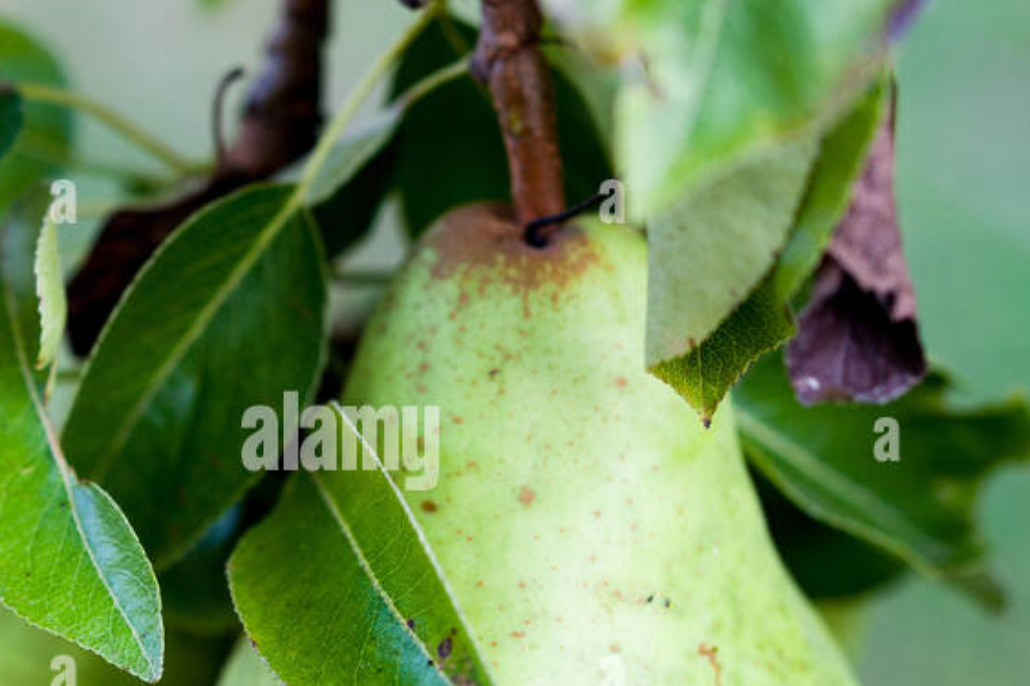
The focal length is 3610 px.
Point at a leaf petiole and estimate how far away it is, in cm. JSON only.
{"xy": [364, 96], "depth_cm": 40.5}
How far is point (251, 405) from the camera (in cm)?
40.1
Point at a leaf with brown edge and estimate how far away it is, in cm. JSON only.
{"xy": [862, 300], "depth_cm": 36.8}
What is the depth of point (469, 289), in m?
0.394
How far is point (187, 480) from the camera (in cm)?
39.8
